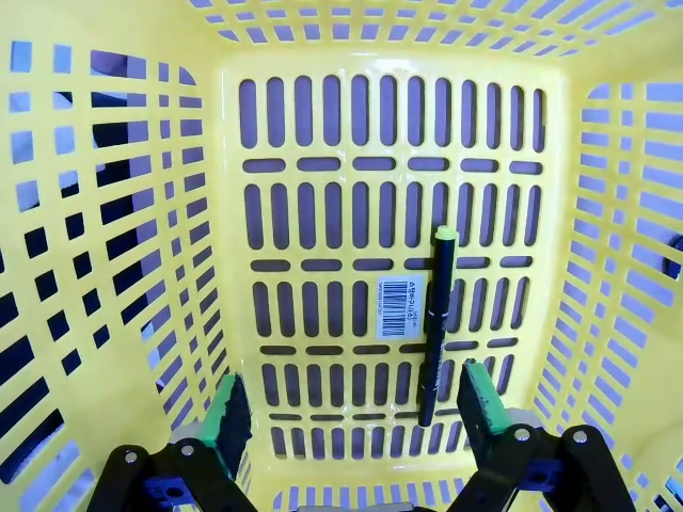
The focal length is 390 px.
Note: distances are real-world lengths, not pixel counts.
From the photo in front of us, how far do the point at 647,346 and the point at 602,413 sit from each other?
4.9 cm

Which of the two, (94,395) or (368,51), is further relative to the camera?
(368,51)

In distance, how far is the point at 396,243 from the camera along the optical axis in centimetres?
20.1

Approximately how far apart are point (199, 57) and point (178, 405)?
0.15m

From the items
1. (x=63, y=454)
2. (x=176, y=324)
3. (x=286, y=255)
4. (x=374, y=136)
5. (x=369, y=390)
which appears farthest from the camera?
(x=369, y=390)

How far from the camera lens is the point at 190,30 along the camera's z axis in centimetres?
12.3

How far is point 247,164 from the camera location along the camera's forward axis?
18.8 cm

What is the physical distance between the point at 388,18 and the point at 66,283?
0.466 feet

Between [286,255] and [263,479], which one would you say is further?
[263,479]

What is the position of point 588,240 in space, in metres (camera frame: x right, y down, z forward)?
(0.130, -0.010, 0.173)

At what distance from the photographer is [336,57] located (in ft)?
0.55

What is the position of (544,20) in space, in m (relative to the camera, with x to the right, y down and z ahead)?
(0.077, -0.090, 0.111)

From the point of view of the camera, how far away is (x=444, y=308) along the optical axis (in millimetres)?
202

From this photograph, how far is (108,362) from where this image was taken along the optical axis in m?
0.10

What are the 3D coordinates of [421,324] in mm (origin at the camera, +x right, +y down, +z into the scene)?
(46, 37, 215)

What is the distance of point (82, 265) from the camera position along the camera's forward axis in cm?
9.5

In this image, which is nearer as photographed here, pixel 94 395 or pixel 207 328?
pixel 94 395

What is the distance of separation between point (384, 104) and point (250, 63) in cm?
6.9

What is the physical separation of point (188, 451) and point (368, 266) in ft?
0.45

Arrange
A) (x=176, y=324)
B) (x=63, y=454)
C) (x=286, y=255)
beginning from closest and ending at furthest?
(x=63, y=454)
(x=176, y=324)
(x=286, y=255)

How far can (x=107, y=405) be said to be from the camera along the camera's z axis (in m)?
0.10

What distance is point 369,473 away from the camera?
254mm

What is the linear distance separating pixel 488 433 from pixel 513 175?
0.455ft
